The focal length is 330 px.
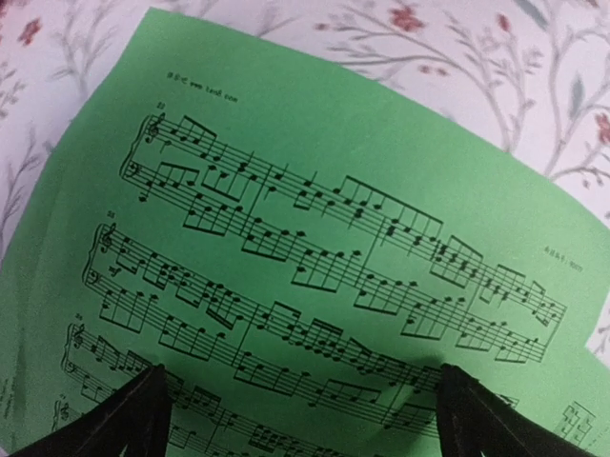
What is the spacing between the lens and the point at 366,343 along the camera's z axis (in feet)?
0.311

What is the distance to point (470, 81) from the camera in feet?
0.326

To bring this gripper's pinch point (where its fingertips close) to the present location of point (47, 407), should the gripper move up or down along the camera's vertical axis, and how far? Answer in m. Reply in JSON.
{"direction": "down", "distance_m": 0.027}

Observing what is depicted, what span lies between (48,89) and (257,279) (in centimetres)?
12.0

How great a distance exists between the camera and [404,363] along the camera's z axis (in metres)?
0.095

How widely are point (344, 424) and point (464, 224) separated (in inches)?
3.04

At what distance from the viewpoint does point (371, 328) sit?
0.095 m

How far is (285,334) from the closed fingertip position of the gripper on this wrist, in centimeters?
1.9

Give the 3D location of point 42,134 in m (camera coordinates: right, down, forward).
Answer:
(-0.106, -0.036, 0.100)

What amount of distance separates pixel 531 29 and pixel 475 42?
37 mm

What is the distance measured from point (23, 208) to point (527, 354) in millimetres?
205

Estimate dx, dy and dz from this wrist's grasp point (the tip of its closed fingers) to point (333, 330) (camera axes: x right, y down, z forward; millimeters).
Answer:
(9, -19, 1)

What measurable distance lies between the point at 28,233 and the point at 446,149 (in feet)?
0.521

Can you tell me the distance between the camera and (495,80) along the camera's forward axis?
100mm

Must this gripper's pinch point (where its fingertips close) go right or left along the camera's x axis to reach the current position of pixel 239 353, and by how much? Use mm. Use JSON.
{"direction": "left", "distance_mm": 20}

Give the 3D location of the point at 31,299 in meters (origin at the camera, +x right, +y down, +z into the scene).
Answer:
(-0.107, 0.030, 0.096)

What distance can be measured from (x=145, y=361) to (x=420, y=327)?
92 mm

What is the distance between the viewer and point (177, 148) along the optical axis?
98 mm

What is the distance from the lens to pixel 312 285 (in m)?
0.095

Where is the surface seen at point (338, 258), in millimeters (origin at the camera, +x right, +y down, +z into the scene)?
(11, 10, 96)

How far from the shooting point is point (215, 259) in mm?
96

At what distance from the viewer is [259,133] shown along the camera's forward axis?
0.098 m
